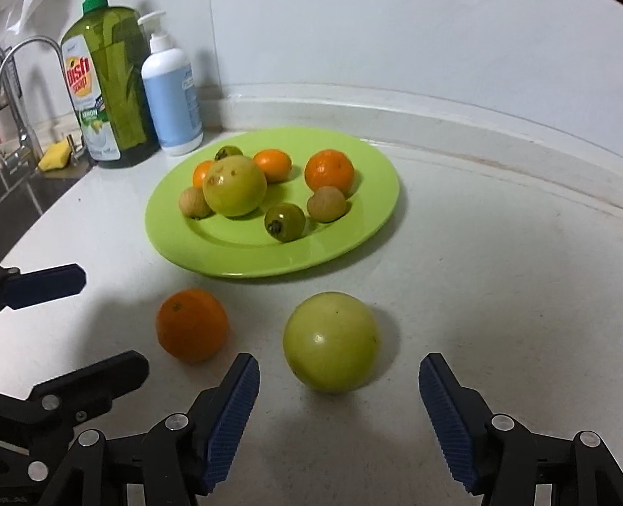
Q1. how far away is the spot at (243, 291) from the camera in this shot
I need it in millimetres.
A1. about 211 millimetres

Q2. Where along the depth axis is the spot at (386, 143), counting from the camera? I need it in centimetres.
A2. about 35.3 centimetres

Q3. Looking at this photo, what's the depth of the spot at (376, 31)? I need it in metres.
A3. about 0.280 metres

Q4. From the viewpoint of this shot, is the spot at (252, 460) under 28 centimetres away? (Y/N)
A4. Y

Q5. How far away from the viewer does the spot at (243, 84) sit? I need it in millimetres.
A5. about 375 millimetres

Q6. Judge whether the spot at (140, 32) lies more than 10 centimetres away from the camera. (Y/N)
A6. Y

